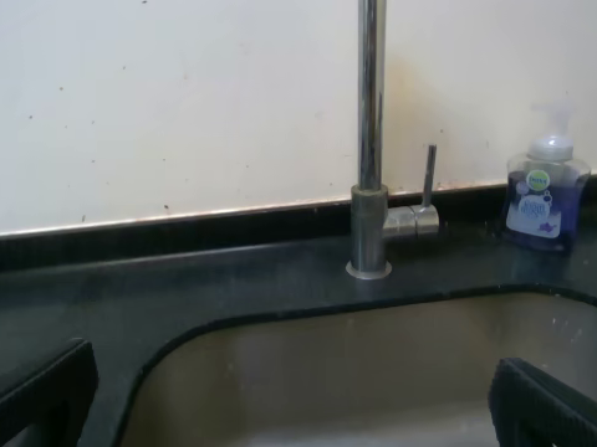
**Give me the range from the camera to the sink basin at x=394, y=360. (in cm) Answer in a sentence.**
The estimated depth of the sink basin at x=394, y=360 from the camera is 43.0 centimeters.

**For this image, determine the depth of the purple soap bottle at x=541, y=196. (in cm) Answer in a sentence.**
Seen from the camera, the purple soap bottle at x=541, y=196 lies at a depth of 53.0 centimeters.

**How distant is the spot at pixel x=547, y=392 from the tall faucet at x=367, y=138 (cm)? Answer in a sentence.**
The Euclidean distance from the tall faucet at x=367, y=138 to the spot at pixel x=547, y=392 measures 39.6 centimeters.

